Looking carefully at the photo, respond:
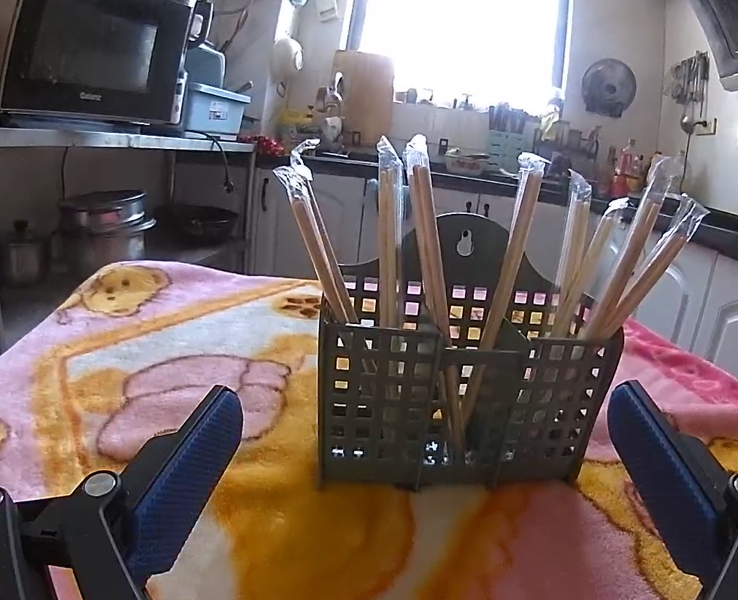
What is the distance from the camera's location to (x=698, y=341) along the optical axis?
772mm

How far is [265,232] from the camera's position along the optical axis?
1.691 meters

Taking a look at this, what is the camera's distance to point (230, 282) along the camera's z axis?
0.633m

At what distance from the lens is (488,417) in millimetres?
252

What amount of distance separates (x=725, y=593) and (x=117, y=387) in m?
0.388

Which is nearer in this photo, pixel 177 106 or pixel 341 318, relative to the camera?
pixel 341 318

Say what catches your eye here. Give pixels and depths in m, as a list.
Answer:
- plastic-wrapped wooden chopsticks (513, 260): 0.267 m
- grey-green perforated plastic holder (463, 404): 0.258 m

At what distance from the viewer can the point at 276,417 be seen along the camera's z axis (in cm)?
32.8

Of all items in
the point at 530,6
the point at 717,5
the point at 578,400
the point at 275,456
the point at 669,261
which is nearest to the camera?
the point at 669,261

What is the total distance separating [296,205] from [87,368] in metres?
0.290

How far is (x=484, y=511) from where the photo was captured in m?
0.245

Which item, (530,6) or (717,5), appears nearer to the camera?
(717,5)

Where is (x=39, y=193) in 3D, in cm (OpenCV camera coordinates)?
(-91.6, -26.6, 96.5)

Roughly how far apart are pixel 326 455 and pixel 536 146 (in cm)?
203.2

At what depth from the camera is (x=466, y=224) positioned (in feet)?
0.956

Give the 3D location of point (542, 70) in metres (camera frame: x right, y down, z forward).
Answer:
(0.866, -1.173, 1.965)

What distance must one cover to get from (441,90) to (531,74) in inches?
18.90

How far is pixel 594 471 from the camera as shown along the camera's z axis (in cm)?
27.9
